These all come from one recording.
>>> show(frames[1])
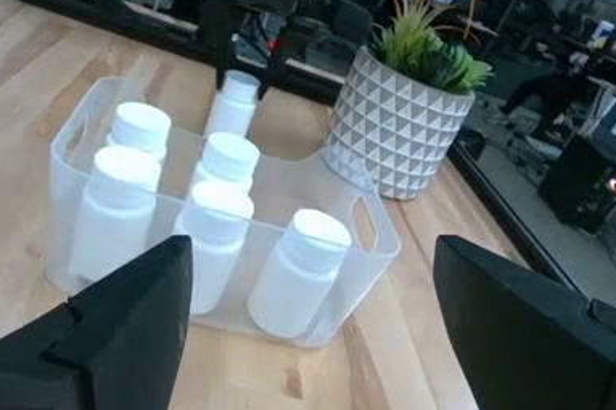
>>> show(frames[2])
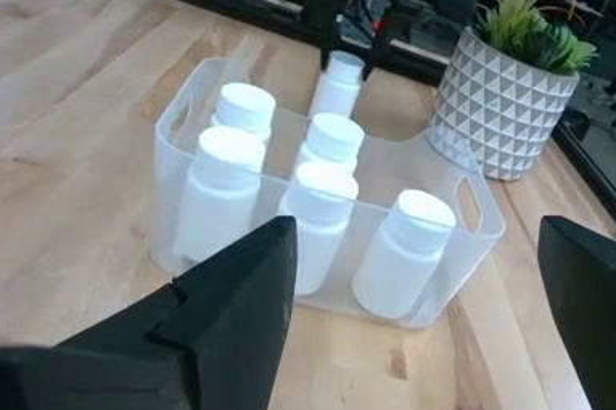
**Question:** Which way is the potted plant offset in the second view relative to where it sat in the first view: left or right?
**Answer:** right

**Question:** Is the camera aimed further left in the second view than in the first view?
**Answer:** yes

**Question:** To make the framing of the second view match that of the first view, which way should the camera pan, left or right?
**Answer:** right

